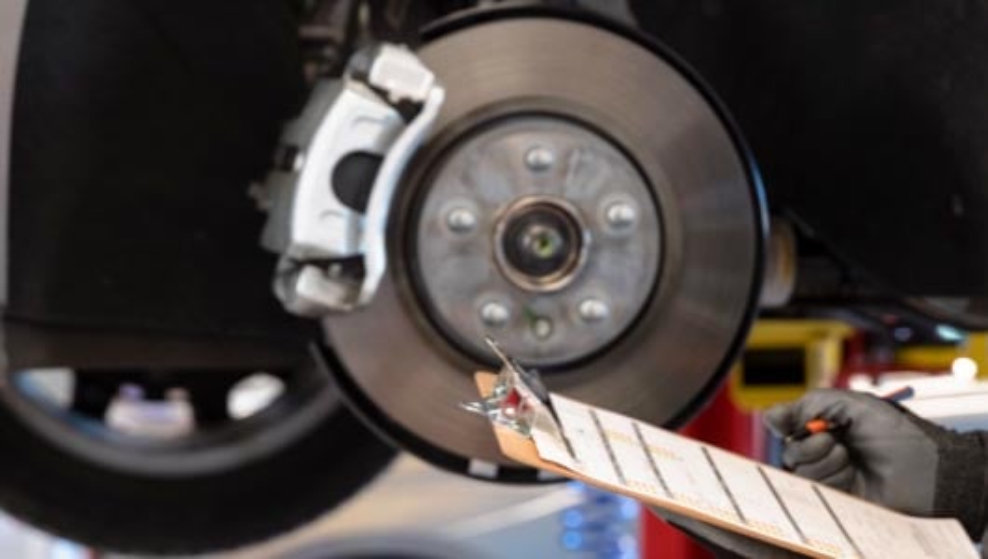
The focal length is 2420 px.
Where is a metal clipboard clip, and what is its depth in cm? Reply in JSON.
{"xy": [517, 399], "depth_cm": 130.8}
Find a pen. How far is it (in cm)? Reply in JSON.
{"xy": [843, 423], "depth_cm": 148.9}
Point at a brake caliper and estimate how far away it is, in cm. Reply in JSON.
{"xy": [317, 179], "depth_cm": 152.8}
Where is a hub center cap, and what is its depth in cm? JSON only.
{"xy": [541, 243], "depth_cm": 159.0}
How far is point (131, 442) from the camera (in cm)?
206.3
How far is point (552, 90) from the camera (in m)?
1.597
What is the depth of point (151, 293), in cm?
175.8
